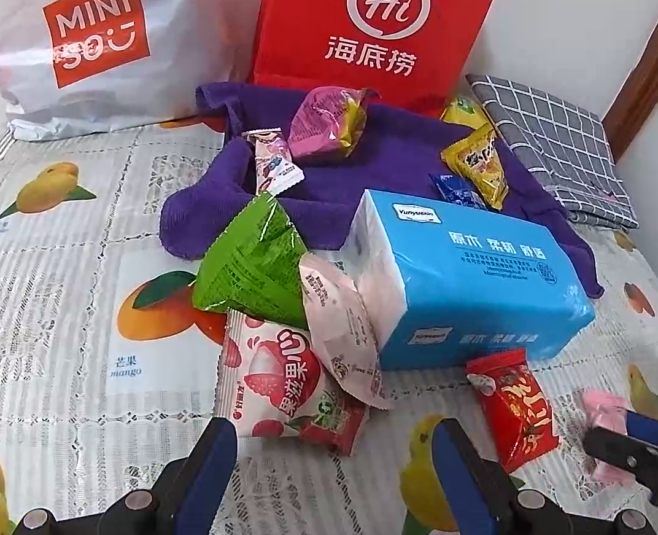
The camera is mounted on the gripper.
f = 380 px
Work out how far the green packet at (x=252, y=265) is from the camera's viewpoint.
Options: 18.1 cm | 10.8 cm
18.1 cm
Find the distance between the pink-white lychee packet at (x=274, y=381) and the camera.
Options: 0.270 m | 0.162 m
0.162 m
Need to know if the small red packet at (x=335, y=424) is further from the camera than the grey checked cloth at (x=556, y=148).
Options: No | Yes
No
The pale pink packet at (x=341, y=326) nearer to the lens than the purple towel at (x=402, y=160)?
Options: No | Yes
Yes
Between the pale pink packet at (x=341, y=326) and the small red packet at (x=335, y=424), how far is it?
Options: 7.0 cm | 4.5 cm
4.5 cm
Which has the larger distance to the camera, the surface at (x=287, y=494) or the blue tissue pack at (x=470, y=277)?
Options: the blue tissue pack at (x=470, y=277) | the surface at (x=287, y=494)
the blue tissue pack at (x=470, y=277)
